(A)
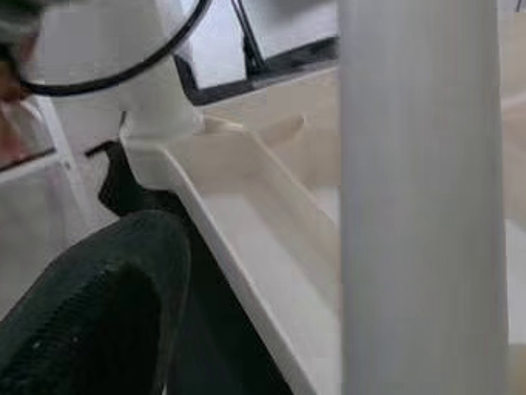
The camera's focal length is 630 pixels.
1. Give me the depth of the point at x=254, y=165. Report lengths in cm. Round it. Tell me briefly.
About 42 centimeters from the camera.
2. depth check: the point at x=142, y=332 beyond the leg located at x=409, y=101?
no
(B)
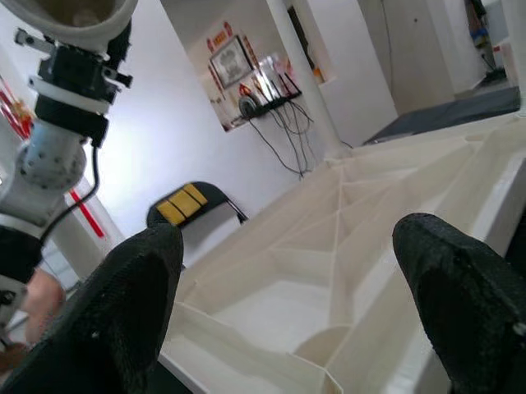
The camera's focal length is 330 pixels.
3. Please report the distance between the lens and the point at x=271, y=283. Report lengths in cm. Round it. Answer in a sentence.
It's 40 centimeters away.
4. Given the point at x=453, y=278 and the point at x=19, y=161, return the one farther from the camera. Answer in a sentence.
That would be the point at x=19, y=161.
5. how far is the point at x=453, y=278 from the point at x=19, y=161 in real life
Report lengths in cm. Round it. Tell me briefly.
~37 centimeters
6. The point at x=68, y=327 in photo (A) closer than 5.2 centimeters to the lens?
no
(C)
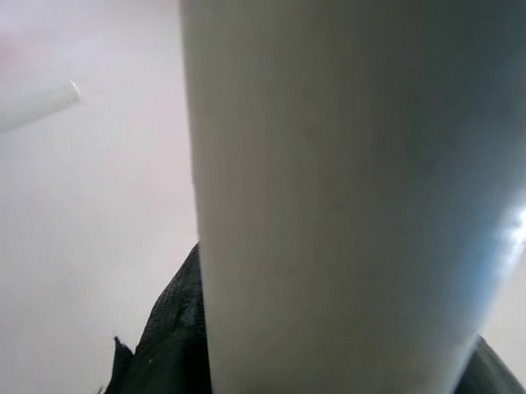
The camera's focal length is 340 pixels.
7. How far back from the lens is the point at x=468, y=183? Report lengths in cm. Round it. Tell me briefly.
6 centimeters or so.
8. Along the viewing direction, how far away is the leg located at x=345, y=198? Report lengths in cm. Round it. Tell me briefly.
Somewhere near 6 centimeters.
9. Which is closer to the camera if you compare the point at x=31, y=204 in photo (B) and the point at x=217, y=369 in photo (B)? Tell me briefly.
Closer: the point at x=217, y=369 in photo (B)
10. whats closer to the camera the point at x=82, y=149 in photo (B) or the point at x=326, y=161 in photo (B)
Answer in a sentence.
I'd say the point at x=82, y=149 in photo (B).
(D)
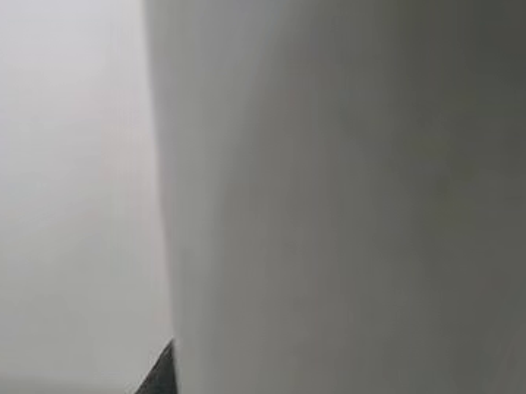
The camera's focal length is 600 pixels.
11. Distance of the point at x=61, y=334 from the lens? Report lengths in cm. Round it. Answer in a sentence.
That's 58 centimeters.
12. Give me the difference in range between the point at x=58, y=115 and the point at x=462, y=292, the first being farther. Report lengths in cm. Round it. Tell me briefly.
Just about 49 centimeters.
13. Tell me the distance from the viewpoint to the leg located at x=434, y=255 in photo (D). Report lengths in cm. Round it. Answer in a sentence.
Its depth is about 5 centimeters.
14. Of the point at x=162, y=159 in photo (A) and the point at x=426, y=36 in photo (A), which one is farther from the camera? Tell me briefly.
Looks like the point at x=162, y=159 in photo (A).
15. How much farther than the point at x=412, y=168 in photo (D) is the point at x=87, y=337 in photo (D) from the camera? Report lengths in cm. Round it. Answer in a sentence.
The point at x=87, y=337 in photo (D) is farther by 53 centimeters.
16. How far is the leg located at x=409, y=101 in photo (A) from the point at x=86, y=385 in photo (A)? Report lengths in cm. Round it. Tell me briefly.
Looks like 8 centimeters.
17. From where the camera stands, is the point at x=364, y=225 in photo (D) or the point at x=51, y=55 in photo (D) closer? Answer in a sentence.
The point at x=364, y=225 in photo (D) is closer.
